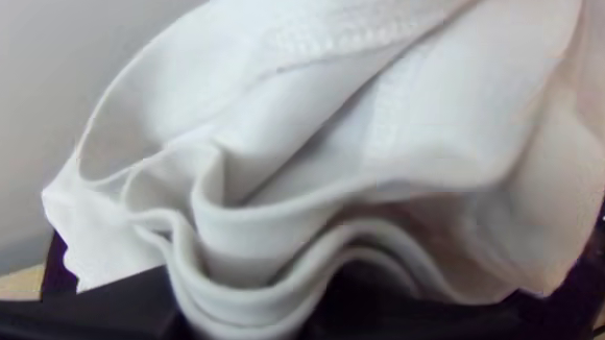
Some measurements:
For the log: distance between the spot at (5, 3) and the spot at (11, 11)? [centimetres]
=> Approx. 1.2 cm.
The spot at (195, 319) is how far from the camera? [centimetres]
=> Approx. 5.7 cm.
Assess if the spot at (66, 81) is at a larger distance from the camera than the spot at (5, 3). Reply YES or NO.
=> YES.
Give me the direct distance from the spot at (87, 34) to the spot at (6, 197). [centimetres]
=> Approx. 30.0 cm.
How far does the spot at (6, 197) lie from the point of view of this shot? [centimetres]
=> Approx. 39.2 cm.
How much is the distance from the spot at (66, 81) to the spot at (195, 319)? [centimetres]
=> Approx. 37.0 cm.
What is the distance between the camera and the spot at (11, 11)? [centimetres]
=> Approx. 23.7 cm.
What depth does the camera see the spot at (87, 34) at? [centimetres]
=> Approx. 29.2 cm.
